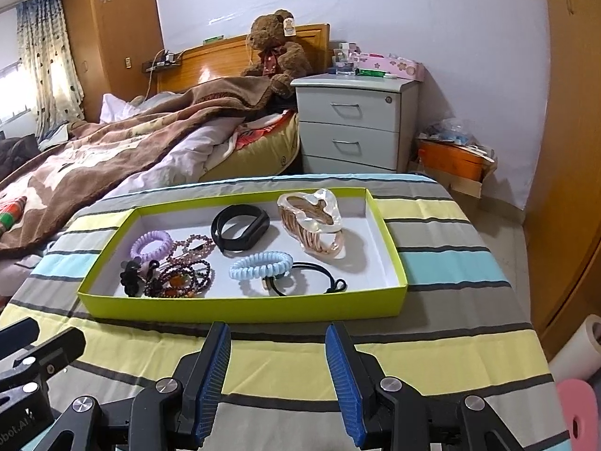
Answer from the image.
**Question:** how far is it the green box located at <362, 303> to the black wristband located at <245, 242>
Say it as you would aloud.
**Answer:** Thirteen centimetres.

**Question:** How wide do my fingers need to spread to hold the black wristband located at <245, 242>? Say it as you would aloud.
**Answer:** Six centimetres.

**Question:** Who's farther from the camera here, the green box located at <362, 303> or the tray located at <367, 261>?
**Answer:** The tray.

